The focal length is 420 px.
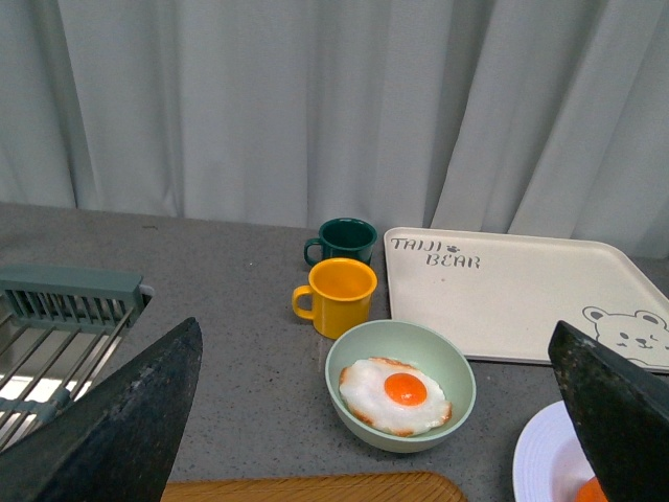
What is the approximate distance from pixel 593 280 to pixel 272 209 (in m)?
0.503

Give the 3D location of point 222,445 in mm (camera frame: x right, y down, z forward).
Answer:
(-99, 166, 367)

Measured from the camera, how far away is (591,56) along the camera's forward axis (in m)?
0.515

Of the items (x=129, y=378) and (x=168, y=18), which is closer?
(x=129, y=378)

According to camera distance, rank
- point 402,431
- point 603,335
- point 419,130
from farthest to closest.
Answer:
1. point 419,130
2. point 603,335
3. point 402,431

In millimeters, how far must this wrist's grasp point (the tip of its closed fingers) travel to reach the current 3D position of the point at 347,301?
344

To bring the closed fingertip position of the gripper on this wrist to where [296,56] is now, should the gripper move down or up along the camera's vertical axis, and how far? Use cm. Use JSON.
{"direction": "up", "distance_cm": 28.3}

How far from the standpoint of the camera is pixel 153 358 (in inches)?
3.18

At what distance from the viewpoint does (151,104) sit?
2.002 ft

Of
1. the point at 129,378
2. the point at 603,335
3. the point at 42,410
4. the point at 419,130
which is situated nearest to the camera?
the point at 129,378

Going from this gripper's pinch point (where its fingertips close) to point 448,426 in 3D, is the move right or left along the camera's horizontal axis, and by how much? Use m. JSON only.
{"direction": "right", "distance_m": 0.089}

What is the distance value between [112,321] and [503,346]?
506 millimetres

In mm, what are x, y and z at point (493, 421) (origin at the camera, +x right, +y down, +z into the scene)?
(155, 160, 403)

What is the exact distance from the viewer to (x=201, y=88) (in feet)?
1.916

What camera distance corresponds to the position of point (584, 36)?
0.525 metres

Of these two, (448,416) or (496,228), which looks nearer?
(448,416)

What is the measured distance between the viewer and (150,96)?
0.604 meters

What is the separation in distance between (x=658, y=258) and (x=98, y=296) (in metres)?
0.854

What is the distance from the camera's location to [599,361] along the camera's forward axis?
81mm

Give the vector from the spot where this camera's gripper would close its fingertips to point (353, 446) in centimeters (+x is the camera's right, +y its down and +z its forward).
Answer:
(0.8, 15.1, 27.0)

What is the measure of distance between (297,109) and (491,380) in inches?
16.93

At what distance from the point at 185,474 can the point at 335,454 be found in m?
0.126

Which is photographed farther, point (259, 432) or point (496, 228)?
point (496, 228)

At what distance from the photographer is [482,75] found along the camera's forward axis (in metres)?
0.539

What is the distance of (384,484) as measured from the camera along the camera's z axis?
33.4 cm

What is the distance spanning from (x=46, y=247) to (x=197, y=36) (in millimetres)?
383

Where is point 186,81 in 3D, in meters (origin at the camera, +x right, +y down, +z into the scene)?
(-0.206, -0.246, 0.580)
